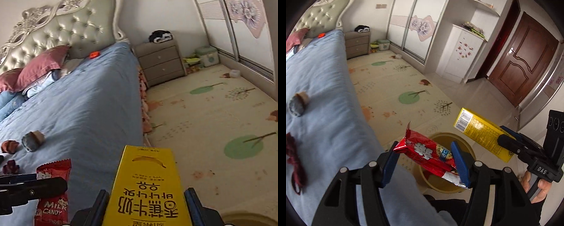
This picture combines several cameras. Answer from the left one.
The surface at 150,108 lies at a distance from the stiff yellow milk carton at 147,201 of about 1.4 metres.
Of the pair the stiff yellow milk carton at 147,201 and the surface at 213,95, the one farther out is the surface at 213,95.
In this image, the depth of the surface at 203,95 is roughly 1.4 metres.
From the viewpoint of this photo, the surface at 243,79 is 1.4 metres away.
The surface at 235,160 lies at roughly 0.8 metres from the camera.
When the surface at 52,134 and the surface at 92,20 are compared by camera distance, the farther is the surface at 92,20.
The depth of the surface at 150,108 is 1.5 metres.
